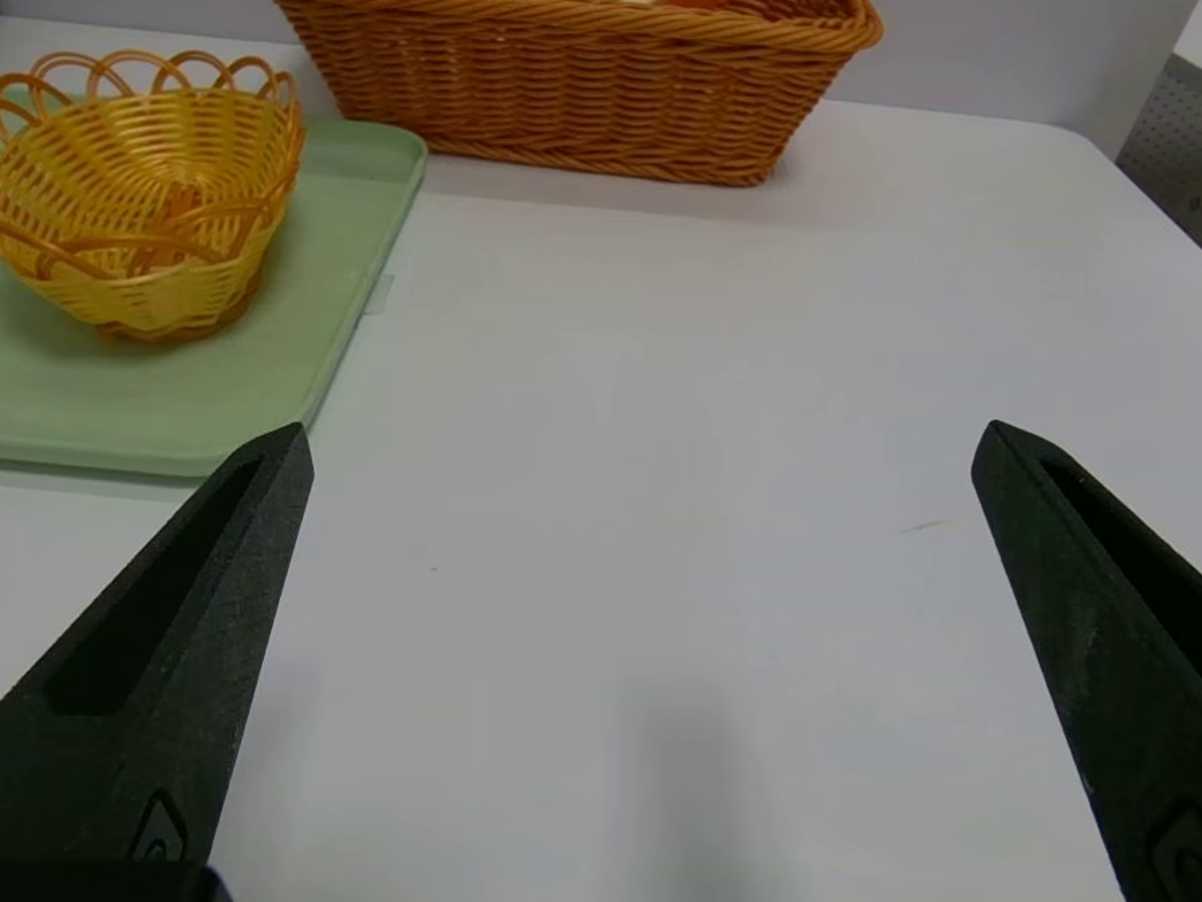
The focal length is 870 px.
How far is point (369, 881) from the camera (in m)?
0.181
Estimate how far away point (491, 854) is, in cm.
18.8
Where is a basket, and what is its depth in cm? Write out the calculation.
Pixel: (661, 91)
Edge pixels: (332, 92), (823, 92)
Span in the image = 823 − 332 = 491 px
Physical span ≈ 24.1 cm
Depth = focal length × physical span / span in the image = 870 × 24.1 / 491 = 42.7 cm
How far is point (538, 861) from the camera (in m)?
0.187
